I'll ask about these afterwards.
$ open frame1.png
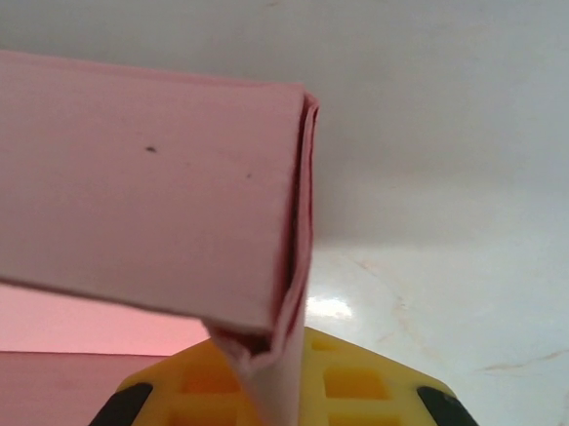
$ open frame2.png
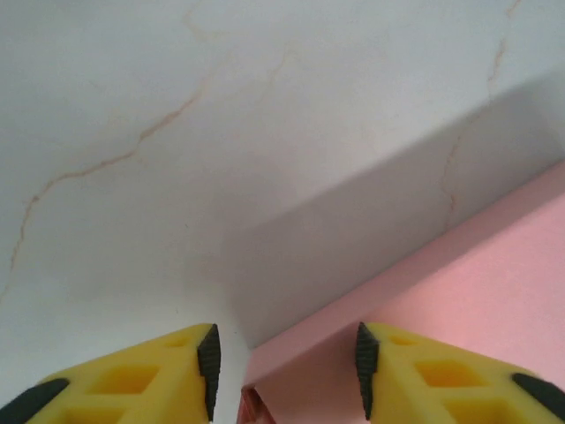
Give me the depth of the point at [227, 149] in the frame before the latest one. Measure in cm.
10.4

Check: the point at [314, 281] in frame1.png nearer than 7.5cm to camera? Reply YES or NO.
NO

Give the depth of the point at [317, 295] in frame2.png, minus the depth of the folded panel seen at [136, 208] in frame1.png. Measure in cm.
3.2

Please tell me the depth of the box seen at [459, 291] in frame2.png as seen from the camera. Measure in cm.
9.9

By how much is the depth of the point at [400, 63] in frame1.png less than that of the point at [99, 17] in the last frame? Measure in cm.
2.3

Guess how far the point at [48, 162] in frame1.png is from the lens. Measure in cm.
10.3

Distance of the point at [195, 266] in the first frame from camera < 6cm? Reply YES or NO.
NO

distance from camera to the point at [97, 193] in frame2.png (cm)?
12.6

